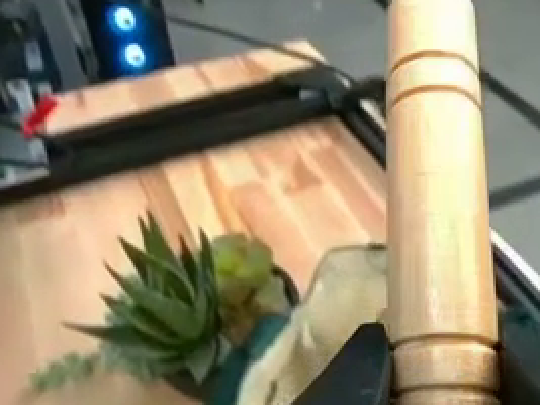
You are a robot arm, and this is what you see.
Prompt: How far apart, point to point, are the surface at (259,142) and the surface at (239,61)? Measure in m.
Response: 0.172 m

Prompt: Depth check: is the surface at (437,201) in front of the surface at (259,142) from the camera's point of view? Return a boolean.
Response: true

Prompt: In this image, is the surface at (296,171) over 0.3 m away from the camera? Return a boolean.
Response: true

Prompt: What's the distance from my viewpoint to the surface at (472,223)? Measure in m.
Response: 0.102 m

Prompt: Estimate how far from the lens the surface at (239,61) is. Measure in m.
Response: 0.811 m

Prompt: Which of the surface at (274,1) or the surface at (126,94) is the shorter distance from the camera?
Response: the surface at (126,94)

